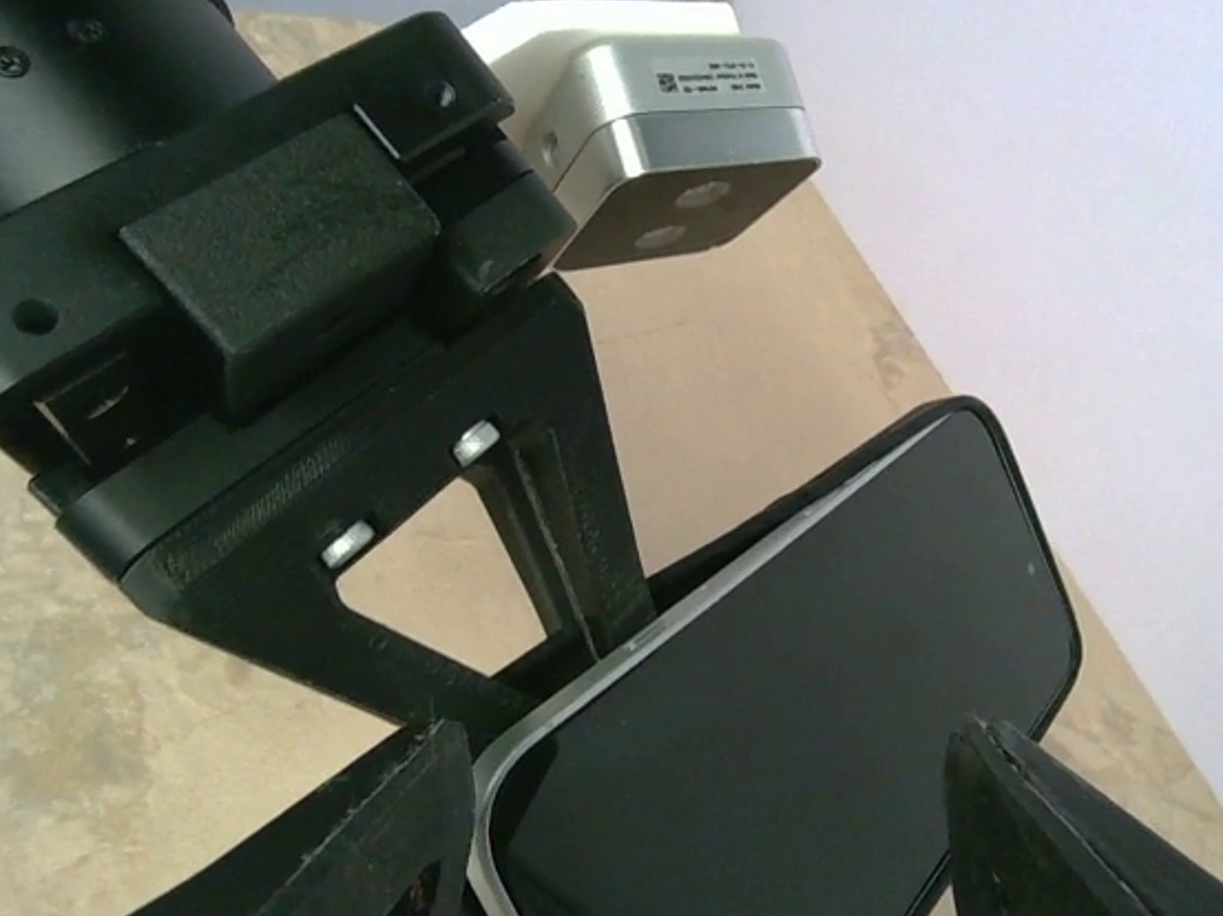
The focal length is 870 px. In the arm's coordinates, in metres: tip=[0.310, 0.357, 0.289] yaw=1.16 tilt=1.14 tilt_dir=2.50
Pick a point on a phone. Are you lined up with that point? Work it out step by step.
Phone: at (713, 821)
Spot straight below the gripper: (619, 822)
Offset right in the image ≈ 0.016 m
Offset up in the image ≈ 0.004 m
Image right, in the arm's axes = (cos(yaw), sin(yaw)) = (cos(1.16), sin(1.16)) = (0.399, 0.917)
Image up, in the arm's axes = (-sin(yaw), cos(yaw)) = (-0.917, 0.399)
Move = offset right × image right + offset up × image up = 0.016 × (0.399, 0.917) + 0.004 × (-0.917, 0.399) = (0.003, 0.016) m
New position = tip + move = (0.310, 0.357) + (0.003, 0.016) = (0.313, 0.373) m
Length of the move = √(0.003² + 0.016²) = 0.016 m
Lined up (within 0.02 m)? 0.016 < 0.02, so yes
